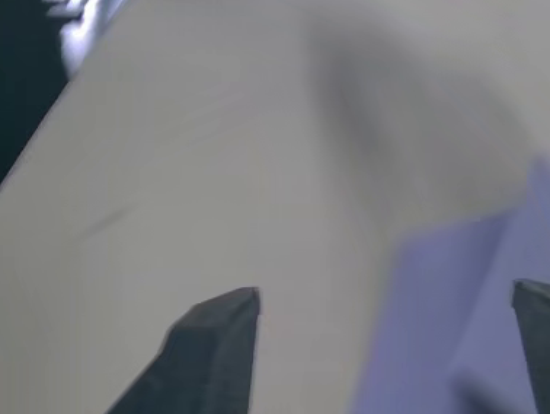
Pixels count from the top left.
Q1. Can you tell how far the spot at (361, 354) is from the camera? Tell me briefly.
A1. 177 mm or so.

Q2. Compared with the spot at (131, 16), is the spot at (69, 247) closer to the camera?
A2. yes

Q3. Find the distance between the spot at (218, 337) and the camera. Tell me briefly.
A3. Somewhere near 75 mm.

